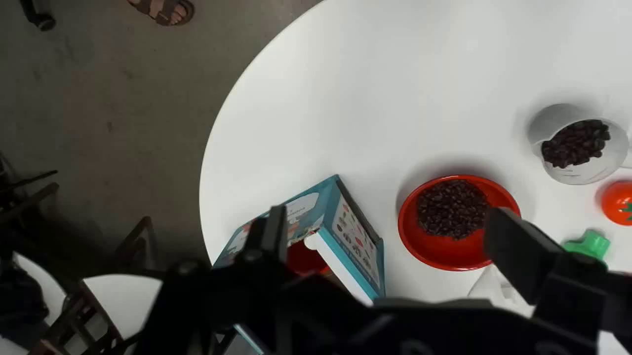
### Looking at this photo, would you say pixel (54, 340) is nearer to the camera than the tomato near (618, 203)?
No

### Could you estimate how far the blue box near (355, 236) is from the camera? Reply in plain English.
The distance between the lens and the blue box near (355, 236) is 518mm.

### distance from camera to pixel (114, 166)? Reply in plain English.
From the viewpoint of this photo, pixel (114, 166) is 1681mm away.

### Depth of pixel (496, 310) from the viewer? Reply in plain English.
Pixel (496, 310) appears at a camera distance of 96mm.

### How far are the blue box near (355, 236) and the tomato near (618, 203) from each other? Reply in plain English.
The blue box near (355, 236) and the tomato near (618, 203) sit about 345mm from each other.

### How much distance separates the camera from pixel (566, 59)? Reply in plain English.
The camera depth at pixel (566, 59) is 450mm.

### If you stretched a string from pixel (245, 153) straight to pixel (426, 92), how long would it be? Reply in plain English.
The distance separating pixel (245, 153) and pixel (426, 92) is roughly 300mm.

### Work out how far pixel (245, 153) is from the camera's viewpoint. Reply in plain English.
The image puts pixel (245, 153) at a depth of 606mm.

